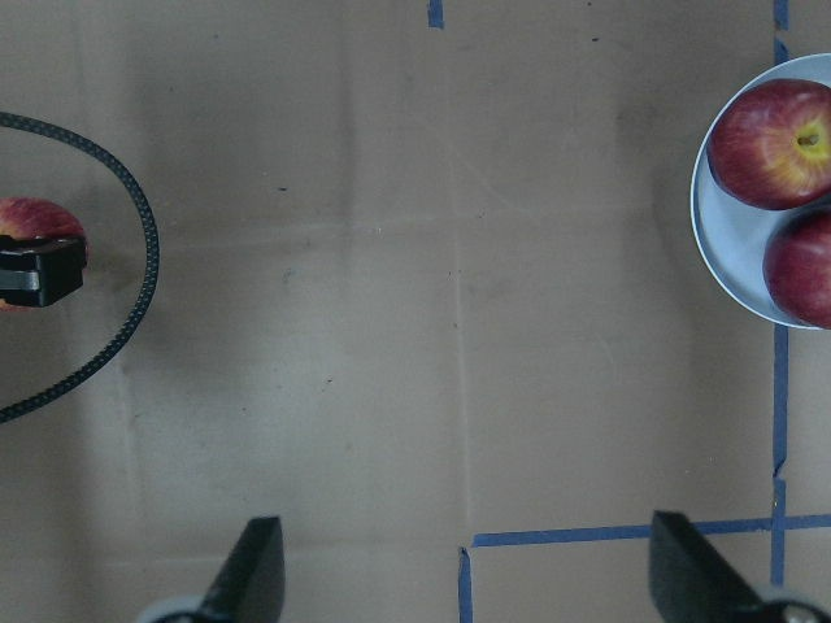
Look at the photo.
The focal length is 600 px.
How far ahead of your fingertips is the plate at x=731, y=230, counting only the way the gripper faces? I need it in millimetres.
about 269 millimetres
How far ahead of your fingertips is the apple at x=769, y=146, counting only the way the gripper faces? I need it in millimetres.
about 207 millimetres
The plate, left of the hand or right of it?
right
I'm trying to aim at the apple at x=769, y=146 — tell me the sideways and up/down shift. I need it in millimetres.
right by 192 millimetres; up by 132 millimetres
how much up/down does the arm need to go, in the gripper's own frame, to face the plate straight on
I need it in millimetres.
up by 85 millimetres
